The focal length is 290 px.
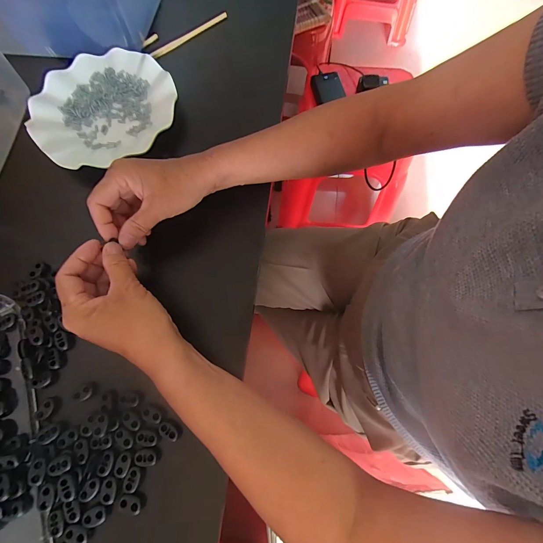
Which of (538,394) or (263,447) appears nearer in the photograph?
(538,394)

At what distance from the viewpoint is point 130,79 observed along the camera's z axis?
0.401 m

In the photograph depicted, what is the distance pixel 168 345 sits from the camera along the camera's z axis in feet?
0.788

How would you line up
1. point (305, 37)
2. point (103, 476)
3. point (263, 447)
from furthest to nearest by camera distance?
1. point (305, 37)
2. point (103, 476)
3. point (263, 447)

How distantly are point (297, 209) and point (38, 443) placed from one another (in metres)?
0.891

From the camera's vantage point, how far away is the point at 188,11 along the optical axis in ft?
1.444

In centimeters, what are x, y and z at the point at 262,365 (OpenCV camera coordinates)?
(-3.4, 33.8, 104.3)

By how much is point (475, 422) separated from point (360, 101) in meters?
0.314

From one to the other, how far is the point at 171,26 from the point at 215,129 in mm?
148

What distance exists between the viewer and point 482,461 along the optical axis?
0.171m

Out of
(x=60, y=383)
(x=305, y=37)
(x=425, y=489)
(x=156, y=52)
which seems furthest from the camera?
(x=305, y=37)

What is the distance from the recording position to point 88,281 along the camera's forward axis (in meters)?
0.281

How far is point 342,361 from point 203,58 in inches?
20.18

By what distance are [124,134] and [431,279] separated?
0.407 m

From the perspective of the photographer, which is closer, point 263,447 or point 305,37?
point 263,447

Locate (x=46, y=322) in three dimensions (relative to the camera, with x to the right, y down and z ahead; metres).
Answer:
(-0.239, 0.054, 0.306)

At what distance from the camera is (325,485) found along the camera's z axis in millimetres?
215

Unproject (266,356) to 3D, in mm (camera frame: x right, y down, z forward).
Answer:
(-17, 309, 1049)

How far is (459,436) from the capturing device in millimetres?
193

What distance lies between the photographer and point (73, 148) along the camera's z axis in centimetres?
37.0

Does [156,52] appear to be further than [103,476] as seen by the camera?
Yes

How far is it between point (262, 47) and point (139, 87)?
0.807ft

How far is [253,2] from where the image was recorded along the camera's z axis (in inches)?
18.12
